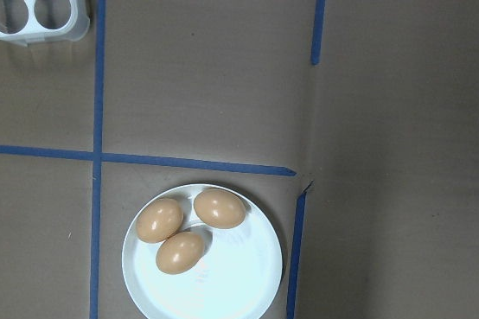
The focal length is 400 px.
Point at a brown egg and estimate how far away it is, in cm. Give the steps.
Pixel: (182, 251)
Edge pixels: (162, 270), (197, 235)
Apparent size = √((197 − 162)² + (270 − 235)²) = 49 px
Real size ≈ 5.4 cm
Depth = focal length × real size / apparent size = 400 × 5.4 / 49 = 44.1 cm
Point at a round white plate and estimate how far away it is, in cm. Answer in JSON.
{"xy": [222, 296], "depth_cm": 47.6}
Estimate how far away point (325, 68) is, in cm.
44.0
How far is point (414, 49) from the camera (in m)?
0.435
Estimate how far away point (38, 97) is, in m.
0.452
